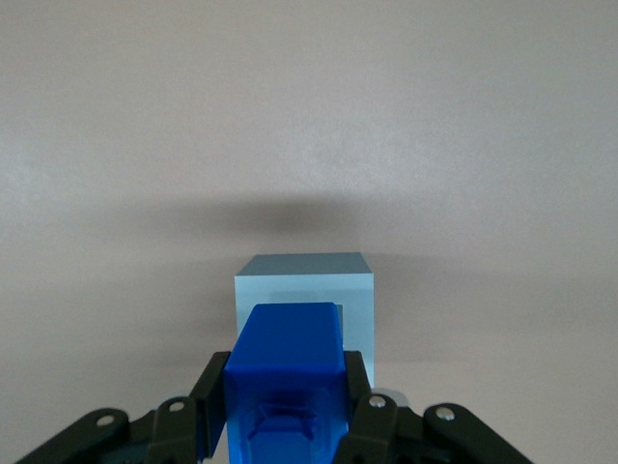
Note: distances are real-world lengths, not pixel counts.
Q1. What's the as-the-crow-flies distance from the spot at pixel (13, 200) to the spot at pixel (107, 374)?
A1. Estimated: 17.3 cm.

Q2. Give me the range from the camera to the spot at pixel (107, 374).
A2. Around 33.4 cm.

Q3. Please tell me the depth of the spot at pixel (29, 346) as seen from the camera.
A3. Around 33.2 cm.

Q4. Estimate depth: the spot at pixel (539, 81).
A4. About 29.9 cm.

Q5. The spot at pixel (371, 122): more than 10 cm from the lens or not? Answer yes or no.
A5. yes

Q6. How far away does the spot at pixel (74, 335) sit from the point where this was shot?
A6. Approximately 33.0 cm.

